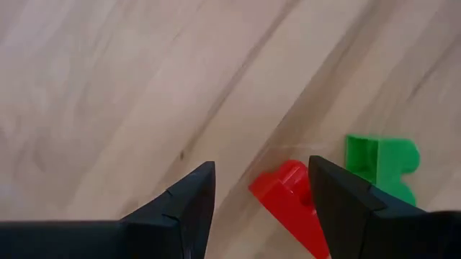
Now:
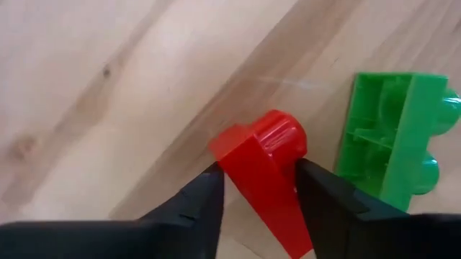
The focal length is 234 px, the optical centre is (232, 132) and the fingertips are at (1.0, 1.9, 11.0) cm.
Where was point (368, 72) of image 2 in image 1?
[354, 134]
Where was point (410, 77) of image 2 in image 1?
[377, 142]
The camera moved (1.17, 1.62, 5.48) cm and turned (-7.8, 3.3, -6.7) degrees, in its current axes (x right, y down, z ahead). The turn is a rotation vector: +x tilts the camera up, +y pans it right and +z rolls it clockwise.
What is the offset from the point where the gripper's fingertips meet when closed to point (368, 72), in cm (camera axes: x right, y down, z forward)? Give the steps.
In image 1: (354, 134)
Lens distortion: small
Without the rotation = (354, 134) rotated by (7.8, -3.3, 6.7) degrees = (339, 116)
Parallax in y = 116 - 72 = 44 px
Pixels from centre = 116 - 132 = -16 px
Depth = (focal length * move down - pixels from centre * move ahead) / parallax = (234 * 1.62 - (-16) * 5.48) / 44 = (379.08 - (-87.68)) / 44 = 466.76 / 44 = 10.6 cm
Right of the camera = (x - centre x) * depth / focal length = (368 - 232) * 10.6 / 234 = 6.2 cm
Down from the camera = (y - centre y) * depth / focal length = (72 - 132) * 10.6 / 234 = -2.7 cm
Offset = (right, down, depth) - fingertips = (6.2, -2.7, 10.6) - (1.0, 1.9, 11.0) = (5.2, -4.6, -0.4) cm
Is that point where the fingertips would close? no
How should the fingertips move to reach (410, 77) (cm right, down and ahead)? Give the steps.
In image 1: (377, 142)
Lens distortion: small
Without the rotation = (377, 142) rotated by (7.8, -3.3, 6.7) degrees = (359, 126)
Parallax in x = 359 - 410 = -51 px
Pixels from centre = 359 - 232 = 127 px
Depth = (focal length * move right - pixels from centre * move ahead) / parallax = (234 * 1.17 - 127 * 5.48) / (-51) = (273.78 - 695.96) / (-51) = -422.18 / (-51) = 8.3 cm
Right of the camera = (x - centre x) * depth / focal length = (410 - 232) * 8.3 / 234 = 6.3 cm
Down from the camera = (y - centre y) * depth / focal length = (77 - 132) * 8.3 / 234 = -2.0 cm
Offset = (right, down, depth) - fingertips = (6.3, -2.0, 8.3) - (1.0, 1.9, 11.0) = (5.3, -3.9, -2.7) cm
Is that point where the fingertips would close? no
